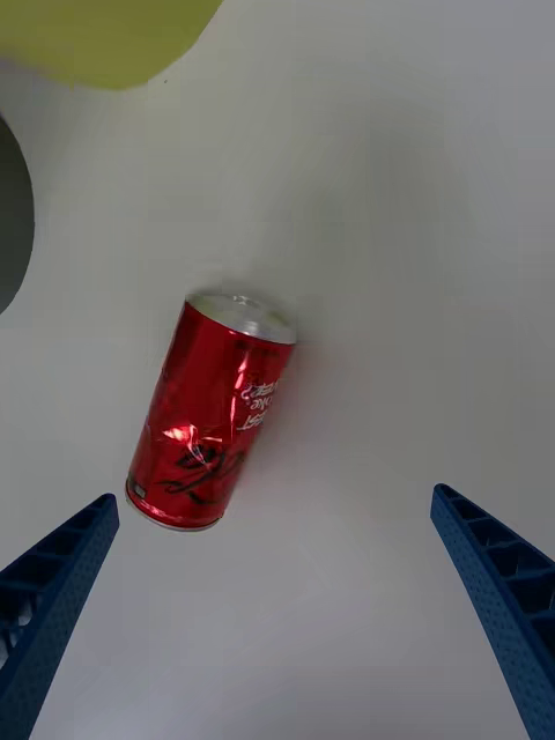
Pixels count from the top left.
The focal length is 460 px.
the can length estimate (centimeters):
11.6
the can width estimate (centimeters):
4.9
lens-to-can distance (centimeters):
19.0
